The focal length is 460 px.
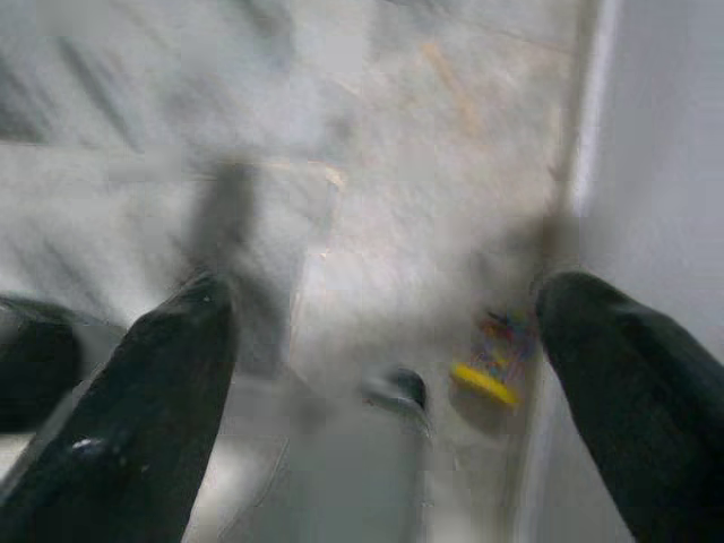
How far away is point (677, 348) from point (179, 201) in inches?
27.85

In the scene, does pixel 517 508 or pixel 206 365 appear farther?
pixel 517 508

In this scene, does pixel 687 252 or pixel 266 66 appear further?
pixel 266 66

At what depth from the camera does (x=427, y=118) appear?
0.660 m

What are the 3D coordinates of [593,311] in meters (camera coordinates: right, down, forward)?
(0.042, 0.009, 0.082)

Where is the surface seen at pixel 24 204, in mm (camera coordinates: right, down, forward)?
(-531, -92, 728)

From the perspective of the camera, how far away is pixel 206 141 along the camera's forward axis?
696 millimetres

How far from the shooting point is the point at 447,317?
0.631 meters

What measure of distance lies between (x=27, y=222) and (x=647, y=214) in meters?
0.834

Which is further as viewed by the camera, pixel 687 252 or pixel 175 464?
pixel 687 252

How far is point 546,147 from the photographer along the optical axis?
2.090ft

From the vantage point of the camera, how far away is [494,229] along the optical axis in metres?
0.634

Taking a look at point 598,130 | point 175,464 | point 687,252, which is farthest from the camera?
point 598,130

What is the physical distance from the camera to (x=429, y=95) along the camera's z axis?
66.3 cm

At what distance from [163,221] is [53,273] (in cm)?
19.2

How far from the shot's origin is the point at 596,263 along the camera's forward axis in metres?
0.483

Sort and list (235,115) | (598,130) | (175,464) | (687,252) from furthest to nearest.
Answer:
(235,115) > (598,130) > (687,252) > (175,464)

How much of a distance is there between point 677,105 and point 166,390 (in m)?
0.429

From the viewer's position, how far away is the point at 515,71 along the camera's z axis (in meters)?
0.653

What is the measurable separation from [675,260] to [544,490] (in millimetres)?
323

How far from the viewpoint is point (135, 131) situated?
71.6cm

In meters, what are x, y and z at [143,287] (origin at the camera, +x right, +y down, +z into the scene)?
(-0.322, 0.037, 0.682)

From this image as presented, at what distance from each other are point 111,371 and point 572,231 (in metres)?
0.560
